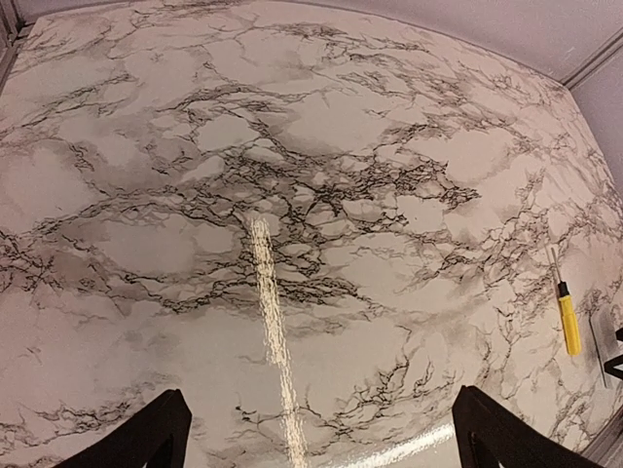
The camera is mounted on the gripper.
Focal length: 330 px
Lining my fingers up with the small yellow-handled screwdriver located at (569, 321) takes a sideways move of 32.5 cm right.
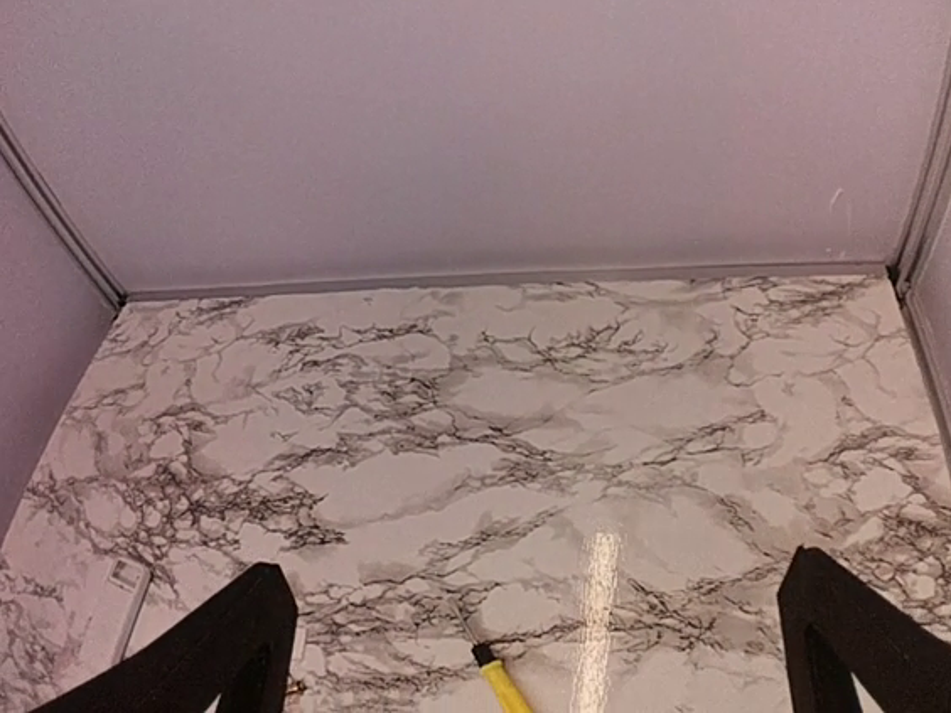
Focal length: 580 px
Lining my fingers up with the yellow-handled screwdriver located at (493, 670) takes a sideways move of 2.7 cm left.
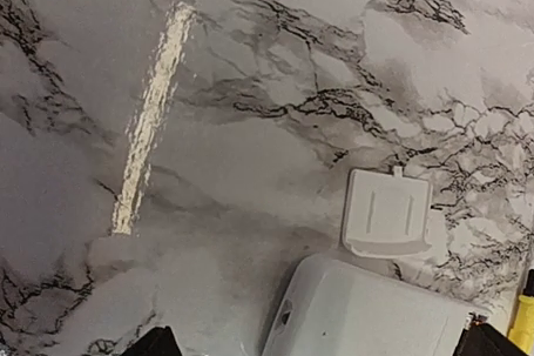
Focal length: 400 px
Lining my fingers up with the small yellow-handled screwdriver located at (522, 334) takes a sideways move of 13.8 cm right.
